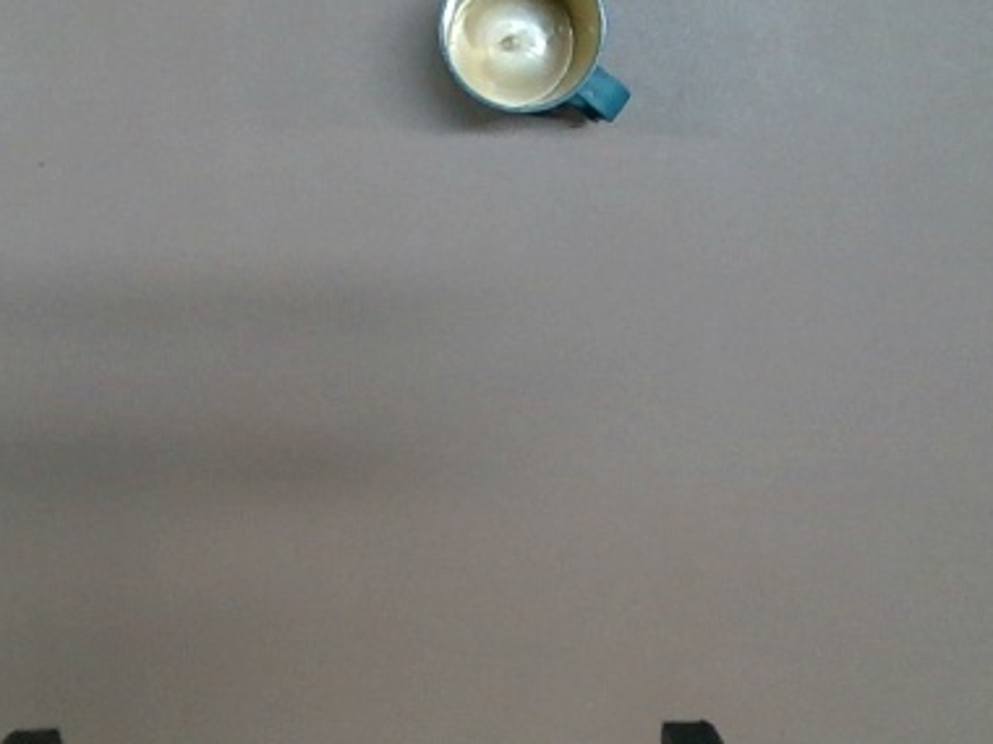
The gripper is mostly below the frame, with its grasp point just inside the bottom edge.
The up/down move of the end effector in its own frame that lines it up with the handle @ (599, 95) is 16.2 cm up.
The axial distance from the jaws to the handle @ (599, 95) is 38.7 cm.
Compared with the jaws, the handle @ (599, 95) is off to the right.
